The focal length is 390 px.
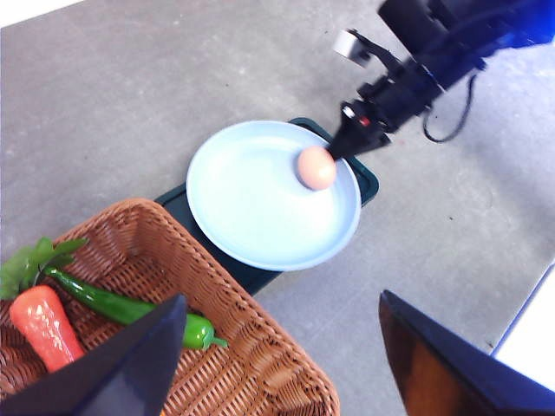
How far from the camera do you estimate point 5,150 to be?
1.611 ft

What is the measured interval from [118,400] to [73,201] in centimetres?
44.5

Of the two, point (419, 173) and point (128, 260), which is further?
point (419, 173)

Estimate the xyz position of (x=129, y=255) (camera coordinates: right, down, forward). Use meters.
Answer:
(-0.173, 0.052, 0.430)

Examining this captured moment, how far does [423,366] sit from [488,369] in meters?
0.017

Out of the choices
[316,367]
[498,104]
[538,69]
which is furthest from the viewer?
[538,69]

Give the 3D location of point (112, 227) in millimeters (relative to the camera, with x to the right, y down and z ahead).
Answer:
(-179, 20, 402)

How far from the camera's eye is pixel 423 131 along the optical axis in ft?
2.028

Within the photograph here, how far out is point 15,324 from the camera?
0.333m

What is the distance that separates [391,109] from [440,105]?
0.862 ft

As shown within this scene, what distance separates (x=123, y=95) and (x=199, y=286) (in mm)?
328

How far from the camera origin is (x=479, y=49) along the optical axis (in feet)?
1.243

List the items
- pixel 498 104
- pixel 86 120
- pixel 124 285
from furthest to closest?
pixel 498 104
pixel 86 120
pixel 124 285

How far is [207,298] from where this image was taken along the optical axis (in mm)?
394

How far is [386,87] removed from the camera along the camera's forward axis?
43.8 cm

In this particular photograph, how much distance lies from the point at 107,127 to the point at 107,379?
1.703 ft

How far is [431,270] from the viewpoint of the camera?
0.488 metres

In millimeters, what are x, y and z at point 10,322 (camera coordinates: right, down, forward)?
(-252, 105, 357)

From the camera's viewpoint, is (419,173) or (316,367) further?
(419,173)

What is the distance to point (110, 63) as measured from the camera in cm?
59.5

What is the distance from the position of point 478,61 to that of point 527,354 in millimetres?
326

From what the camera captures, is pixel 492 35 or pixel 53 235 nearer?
pixel 492 35

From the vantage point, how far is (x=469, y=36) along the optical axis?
0.375 m
